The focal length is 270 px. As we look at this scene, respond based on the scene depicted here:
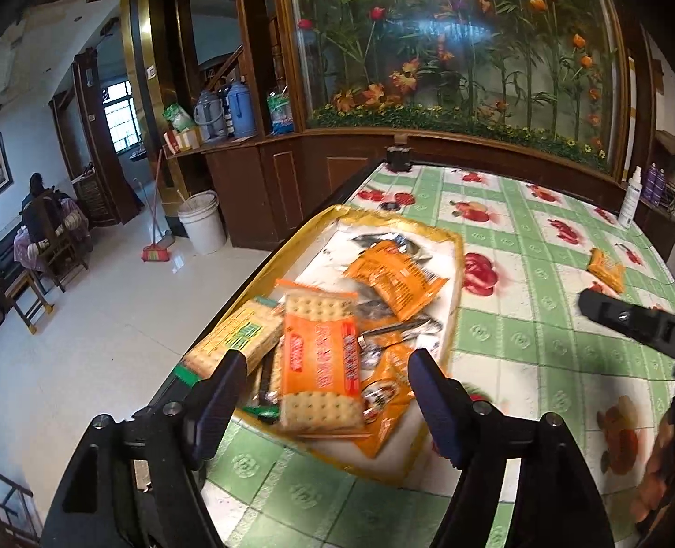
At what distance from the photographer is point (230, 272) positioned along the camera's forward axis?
1.624m

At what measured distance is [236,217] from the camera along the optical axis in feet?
5.421

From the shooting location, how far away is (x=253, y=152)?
4.323 feet

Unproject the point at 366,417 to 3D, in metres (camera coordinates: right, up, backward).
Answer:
(0.022, -0.102, -0.175)

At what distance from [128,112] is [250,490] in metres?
5.848

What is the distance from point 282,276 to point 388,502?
0.242 meters

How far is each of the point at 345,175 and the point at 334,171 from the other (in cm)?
6.7

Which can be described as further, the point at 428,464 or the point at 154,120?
the point at 154,120

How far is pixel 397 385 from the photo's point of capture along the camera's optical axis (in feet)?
0.614

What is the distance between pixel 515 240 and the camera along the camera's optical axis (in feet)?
1.202

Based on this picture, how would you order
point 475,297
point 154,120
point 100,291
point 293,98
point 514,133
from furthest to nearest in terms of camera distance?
point 100,291 → point 154,120 → point 293,98 → point 514,133 → point 475,297

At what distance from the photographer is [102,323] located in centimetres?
132.7

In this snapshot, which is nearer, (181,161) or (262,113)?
(262,113)

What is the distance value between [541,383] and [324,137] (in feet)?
4.612

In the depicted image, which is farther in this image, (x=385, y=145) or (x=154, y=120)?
(x=154, y=120)

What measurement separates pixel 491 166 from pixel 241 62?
1550 mm

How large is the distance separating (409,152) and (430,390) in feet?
2.080

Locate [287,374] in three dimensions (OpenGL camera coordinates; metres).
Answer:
(-0.032, -0.065, -0.167)

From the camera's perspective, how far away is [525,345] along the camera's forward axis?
22.3 centimetres

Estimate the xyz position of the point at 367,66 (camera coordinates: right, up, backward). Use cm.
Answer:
(15.9, 102.6, -105.0)

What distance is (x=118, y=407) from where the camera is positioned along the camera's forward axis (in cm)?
88.4

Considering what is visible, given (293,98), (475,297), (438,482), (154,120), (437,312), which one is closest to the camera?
(438,482)

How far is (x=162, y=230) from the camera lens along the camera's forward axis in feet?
7.032
